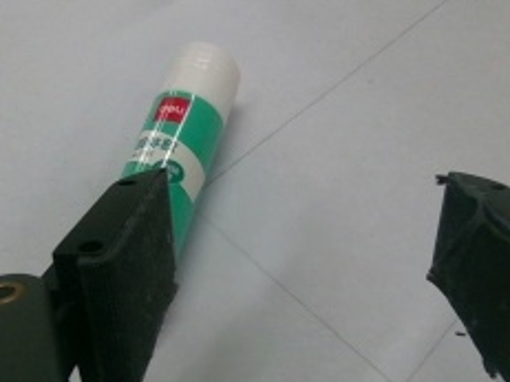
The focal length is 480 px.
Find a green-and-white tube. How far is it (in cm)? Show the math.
Position in the image: (177, 142)
Edges: (142, 132), (213, 157)
Size in the image = sqrt((213 - 142)^2 + (157 - 132)^2) = 75 px
Real size ≈ 2.3 cm
Distance = focal length * real size / size in the image = 480 * 2.3 / 75 = 14.7 cm
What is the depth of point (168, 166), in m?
0.14
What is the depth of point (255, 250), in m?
0.16
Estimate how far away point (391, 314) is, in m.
0.15
